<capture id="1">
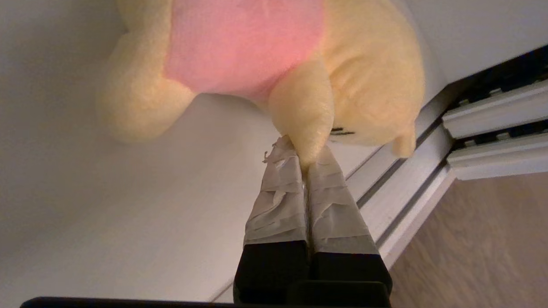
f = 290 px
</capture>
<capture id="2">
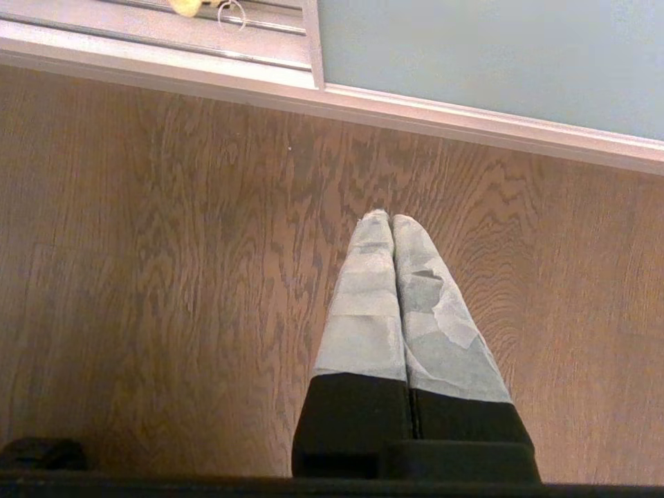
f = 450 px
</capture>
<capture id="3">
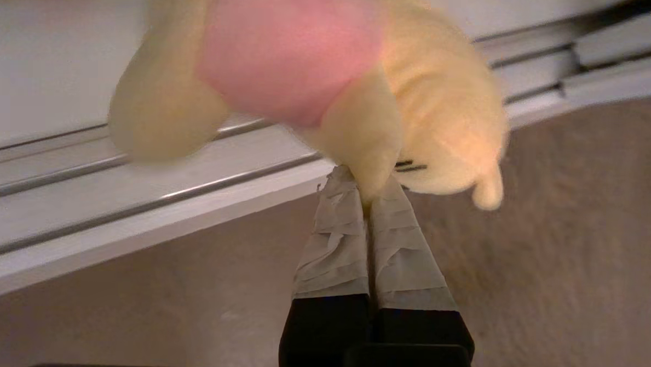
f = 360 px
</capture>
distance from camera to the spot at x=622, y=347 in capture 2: 564mm
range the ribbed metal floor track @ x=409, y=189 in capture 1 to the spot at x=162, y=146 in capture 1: 232mm
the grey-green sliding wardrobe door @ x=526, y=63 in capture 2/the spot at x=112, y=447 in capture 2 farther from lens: The spot at x=112, y=447 in capture 2
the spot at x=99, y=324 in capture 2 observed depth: 567mm
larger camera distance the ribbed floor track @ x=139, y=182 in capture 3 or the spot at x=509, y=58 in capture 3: The spot at x=509, y=58 in capture 3
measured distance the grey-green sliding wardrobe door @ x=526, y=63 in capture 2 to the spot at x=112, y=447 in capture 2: 631mm
